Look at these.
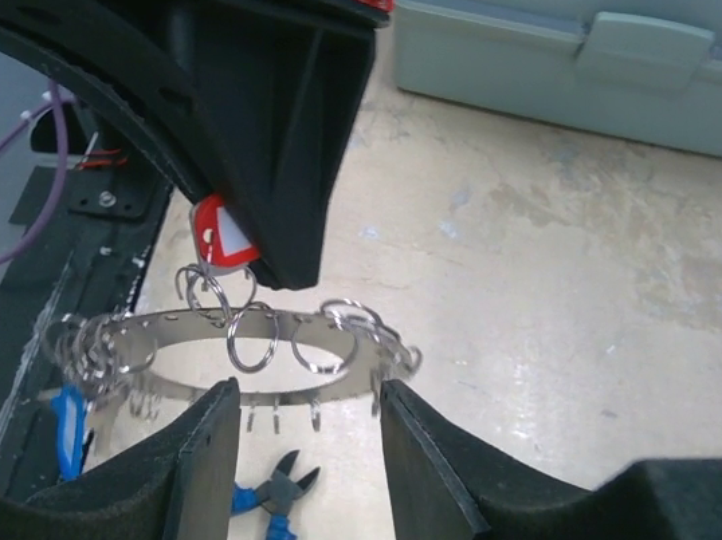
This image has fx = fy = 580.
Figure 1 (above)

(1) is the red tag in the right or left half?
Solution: Left.
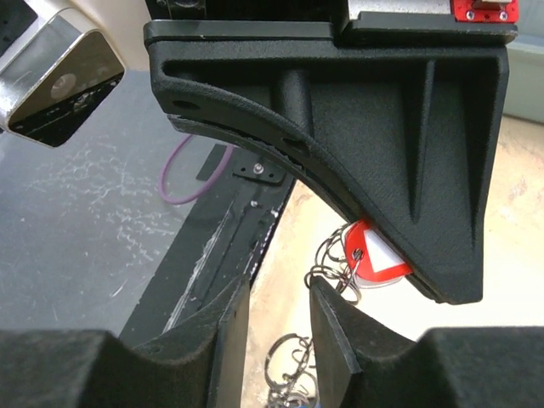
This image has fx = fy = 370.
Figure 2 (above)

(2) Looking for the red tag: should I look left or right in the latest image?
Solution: Right.
